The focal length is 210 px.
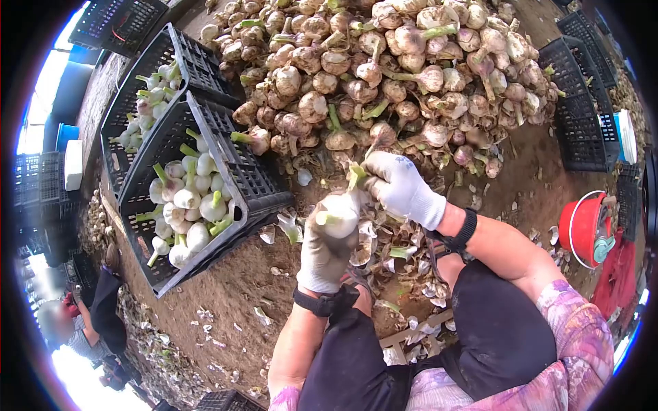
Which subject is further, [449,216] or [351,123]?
[351,123]

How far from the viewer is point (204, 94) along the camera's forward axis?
0.333 m

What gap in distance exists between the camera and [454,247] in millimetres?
262

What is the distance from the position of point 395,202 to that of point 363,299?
26.6cm

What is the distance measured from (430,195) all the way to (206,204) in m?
0.426

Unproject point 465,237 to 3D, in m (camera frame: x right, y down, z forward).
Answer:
(0.172, 0.048, 0.243)

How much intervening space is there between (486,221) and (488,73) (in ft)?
0.927

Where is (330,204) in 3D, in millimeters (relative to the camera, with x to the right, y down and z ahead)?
(-10, 5, 281)

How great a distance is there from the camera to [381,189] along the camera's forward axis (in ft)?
0.879

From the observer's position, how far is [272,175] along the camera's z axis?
0.482 metres

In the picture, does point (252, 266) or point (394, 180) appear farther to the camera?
point (252, 266)

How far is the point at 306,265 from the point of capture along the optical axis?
284 mm

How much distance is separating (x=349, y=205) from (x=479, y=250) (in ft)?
0.642

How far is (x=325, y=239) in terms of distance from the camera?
0.970ft

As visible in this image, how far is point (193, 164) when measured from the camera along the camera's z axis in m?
0.381

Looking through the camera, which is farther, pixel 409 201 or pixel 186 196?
pixel 186 196

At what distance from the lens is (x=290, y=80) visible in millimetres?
333

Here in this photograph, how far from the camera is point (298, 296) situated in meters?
0.287

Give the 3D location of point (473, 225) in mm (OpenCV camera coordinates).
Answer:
(179, 32, 237)

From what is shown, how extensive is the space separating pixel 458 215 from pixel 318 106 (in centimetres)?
29.6

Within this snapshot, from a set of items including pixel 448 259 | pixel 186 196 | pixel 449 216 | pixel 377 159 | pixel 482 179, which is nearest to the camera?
pixel 449 216

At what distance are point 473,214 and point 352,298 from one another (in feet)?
0.739

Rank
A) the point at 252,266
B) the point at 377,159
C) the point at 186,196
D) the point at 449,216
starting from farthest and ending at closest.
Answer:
the point at 252,266 → the point at 186,196 → the point at 377,159 → the point at 449,216
